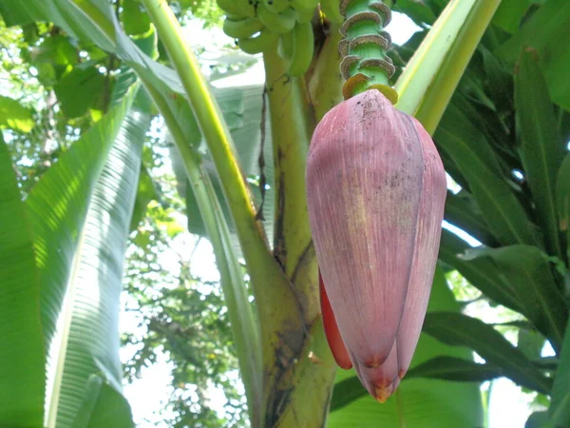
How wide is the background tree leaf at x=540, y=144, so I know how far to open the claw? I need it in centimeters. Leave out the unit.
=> 6.6
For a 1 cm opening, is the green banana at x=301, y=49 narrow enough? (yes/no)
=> no
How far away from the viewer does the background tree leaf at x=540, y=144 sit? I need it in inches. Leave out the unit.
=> 67.4
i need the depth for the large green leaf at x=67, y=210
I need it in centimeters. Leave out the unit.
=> 172.8
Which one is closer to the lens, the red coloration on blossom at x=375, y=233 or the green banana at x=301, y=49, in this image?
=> red coloration on blossom
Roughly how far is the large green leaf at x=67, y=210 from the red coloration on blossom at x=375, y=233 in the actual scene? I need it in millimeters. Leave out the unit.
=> 907
